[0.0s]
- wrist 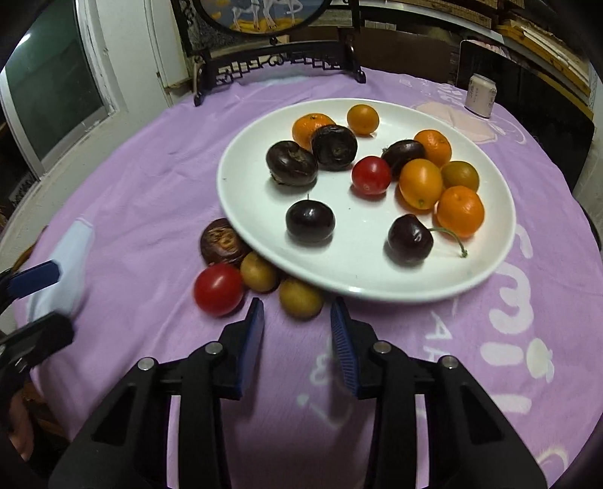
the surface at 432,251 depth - 0.142 meters.
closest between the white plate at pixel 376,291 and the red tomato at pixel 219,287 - The white plate.
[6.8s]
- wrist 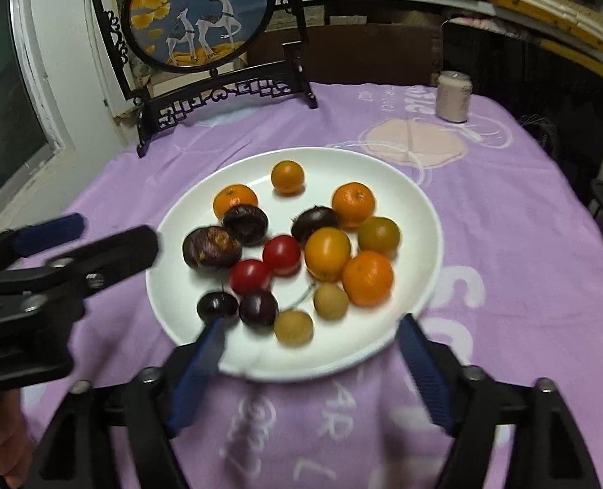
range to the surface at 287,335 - 0.175 meters.
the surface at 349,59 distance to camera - 0.972 meters.
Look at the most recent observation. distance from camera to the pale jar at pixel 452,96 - 0.379 meters.
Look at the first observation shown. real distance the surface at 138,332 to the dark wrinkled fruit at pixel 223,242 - 0.093 meters.
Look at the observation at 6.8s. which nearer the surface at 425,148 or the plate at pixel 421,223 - The plate at pixel 421,223.
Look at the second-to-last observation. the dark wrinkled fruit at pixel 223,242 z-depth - 0.145 meters.
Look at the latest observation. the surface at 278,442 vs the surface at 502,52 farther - The surface at 502,52.
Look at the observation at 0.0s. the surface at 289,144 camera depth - 0.171 meters.
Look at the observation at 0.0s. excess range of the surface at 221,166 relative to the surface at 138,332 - 0.043 meters.
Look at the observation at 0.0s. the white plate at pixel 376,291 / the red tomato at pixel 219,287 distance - 0.083 meters.
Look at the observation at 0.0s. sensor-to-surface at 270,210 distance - 0.174 meters.
